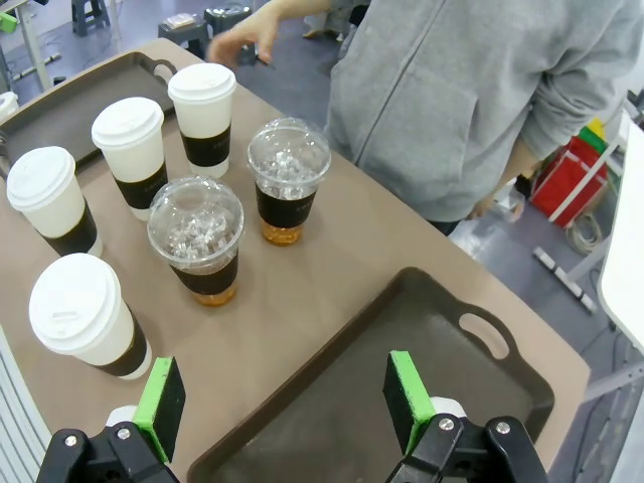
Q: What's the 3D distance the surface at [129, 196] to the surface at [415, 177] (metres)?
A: 0.430 metres.
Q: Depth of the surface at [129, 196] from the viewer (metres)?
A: 0.426 metres.
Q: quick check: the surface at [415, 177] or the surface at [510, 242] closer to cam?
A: The surface at [415, 177].
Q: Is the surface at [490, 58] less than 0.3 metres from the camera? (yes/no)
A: No.
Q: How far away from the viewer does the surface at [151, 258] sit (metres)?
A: 0.452 metres.
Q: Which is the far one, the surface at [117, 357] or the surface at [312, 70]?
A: The surface at [312, 70].
